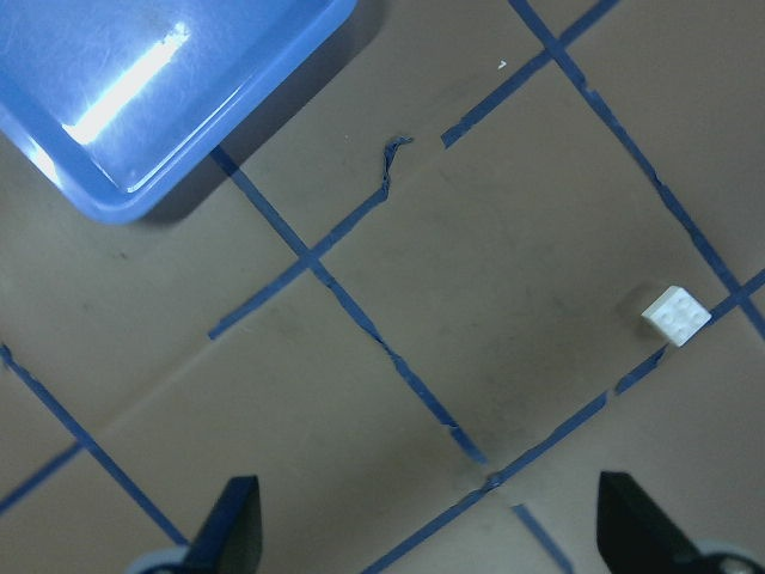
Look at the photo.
[request] What translation, sideways and vertical only, points the jaws at the blue tray seen at (121,90)? In centimeters, please.
[reply] left 20.9 cm and up 18.1 cm
[request] Would the hand remain short of the blue tray seen at (121,90) following a 10 cm forward move along its axis? (yes/no)
[reply] yes
